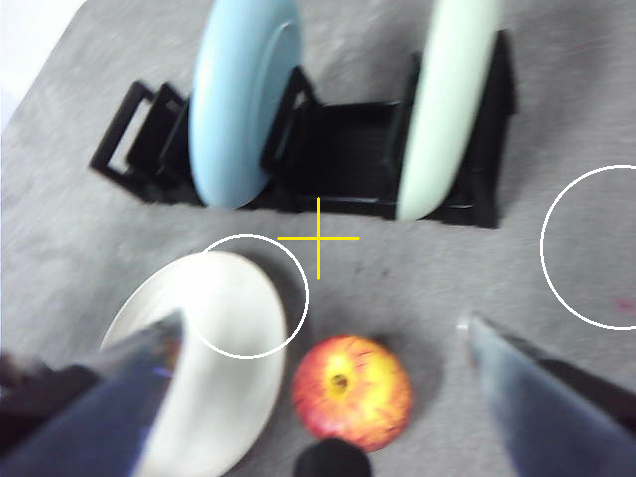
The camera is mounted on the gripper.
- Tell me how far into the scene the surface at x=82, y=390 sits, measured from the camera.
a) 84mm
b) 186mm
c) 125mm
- a
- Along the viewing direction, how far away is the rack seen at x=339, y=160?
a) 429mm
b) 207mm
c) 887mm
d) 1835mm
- a
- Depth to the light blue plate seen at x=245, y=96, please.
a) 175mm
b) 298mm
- b
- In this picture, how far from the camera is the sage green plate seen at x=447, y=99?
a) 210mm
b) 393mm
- a
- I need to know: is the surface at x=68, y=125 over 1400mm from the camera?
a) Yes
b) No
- b
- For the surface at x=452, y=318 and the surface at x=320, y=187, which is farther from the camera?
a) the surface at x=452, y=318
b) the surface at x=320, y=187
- b
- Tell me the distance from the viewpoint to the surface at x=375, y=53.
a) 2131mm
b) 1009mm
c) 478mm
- c
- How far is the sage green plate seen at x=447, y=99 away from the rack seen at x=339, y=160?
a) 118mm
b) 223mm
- b
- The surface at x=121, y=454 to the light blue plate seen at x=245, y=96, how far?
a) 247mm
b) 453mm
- a
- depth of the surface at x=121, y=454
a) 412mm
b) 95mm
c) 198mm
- b
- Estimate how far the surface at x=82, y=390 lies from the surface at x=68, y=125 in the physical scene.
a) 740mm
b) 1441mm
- a
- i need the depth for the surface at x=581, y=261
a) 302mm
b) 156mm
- a
